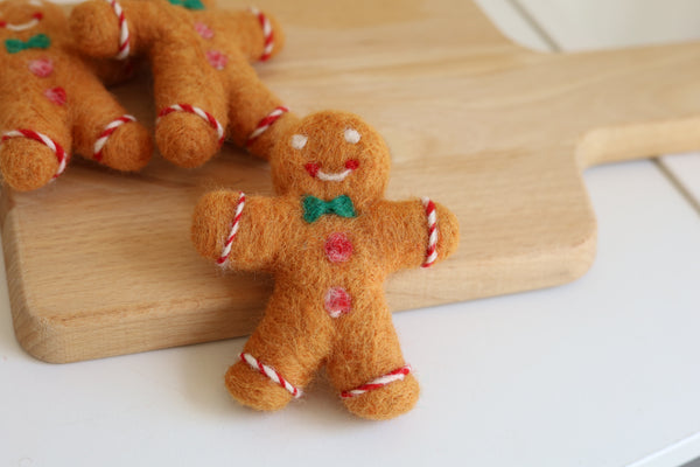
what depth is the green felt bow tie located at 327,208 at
436 mm.
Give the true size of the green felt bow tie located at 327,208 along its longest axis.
17 mm.
